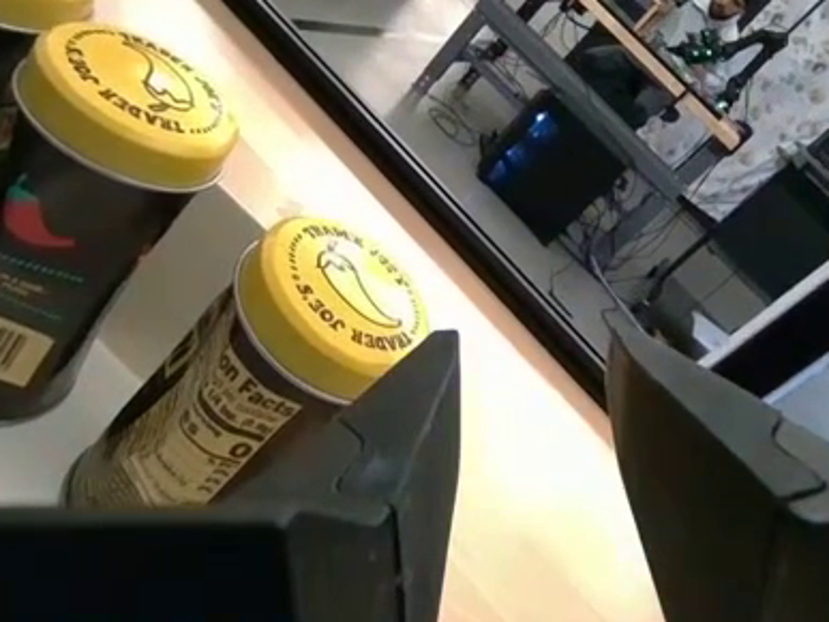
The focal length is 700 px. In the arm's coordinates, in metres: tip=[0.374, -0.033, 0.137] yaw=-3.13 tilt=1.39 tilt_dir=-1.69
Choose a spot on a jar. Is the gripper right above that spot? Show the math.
Jar: pixel (125, 138)
Where the gripper would land: below the picture
Offset right in the picture ~ -0.077 m
Offset up in the picture ~ 0.060 m
Picture right, in the arm's axes = (cos(yaw), sin(yaw)) = (cos(-3.13), sin(-3.13)) = (-1.000, -0.012)
Picture up, in the arm's axes = (-sin(yaw), cos(yaw)) = (0.012, -1.000)
Move = offset right * picture right + offset up * picture up = -0.077 * (-1.000, -0.012) + 0.060 * (0.012, -1.000) = (0.078, -0.059) m
New position = tip + move = (0.374, -0.033) + (0.078, -0.059) = (0.452, -0.092) m
Length of the move = sqrt(0.078**2 + (-0.059)**2) = 0.098 m
Lined up (within 0.02 m)? 0.098 >= 0.02, so no
